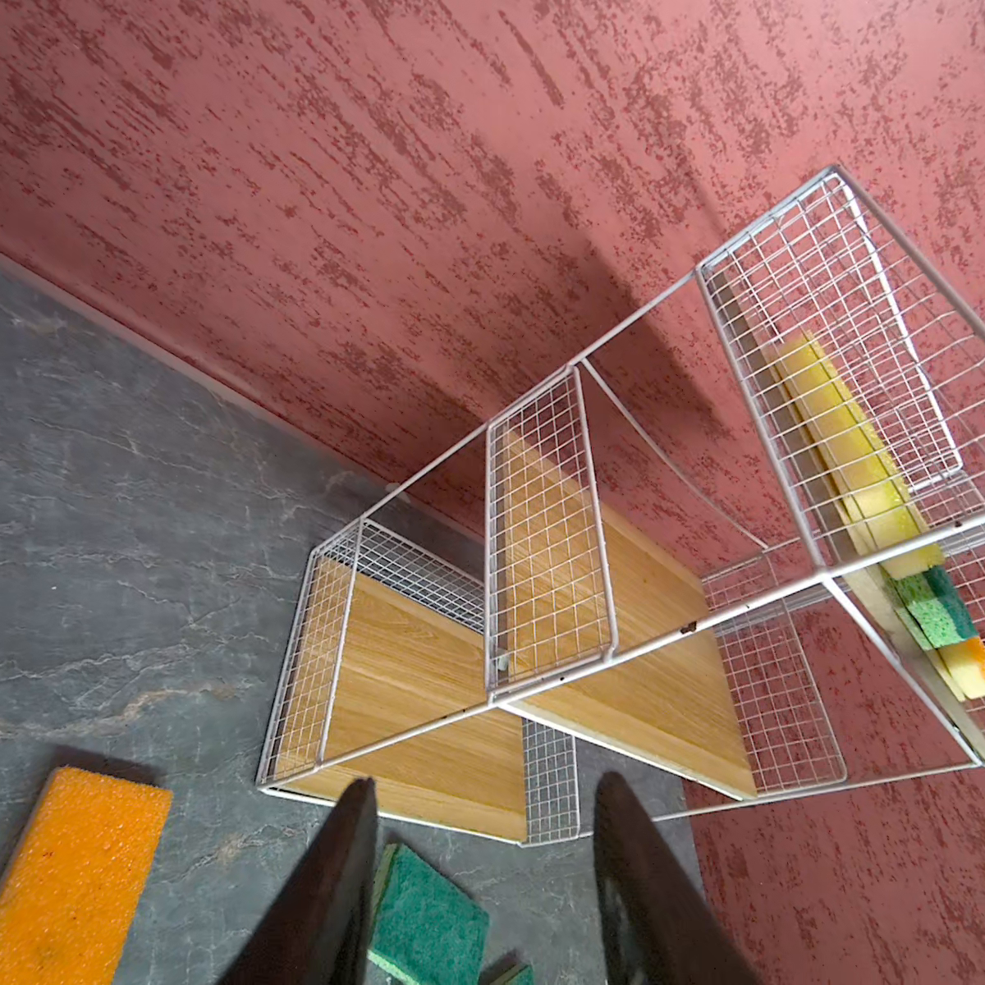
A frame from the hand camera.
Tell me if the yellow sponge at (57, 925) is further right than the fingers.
No.
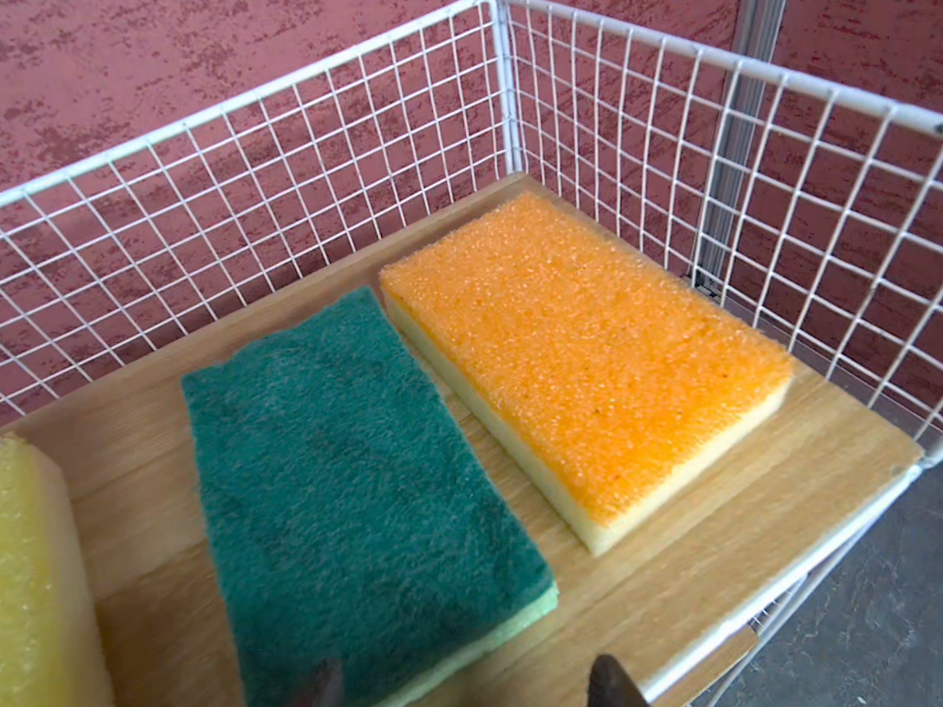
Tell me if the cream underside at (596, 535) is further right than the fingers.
Yes.
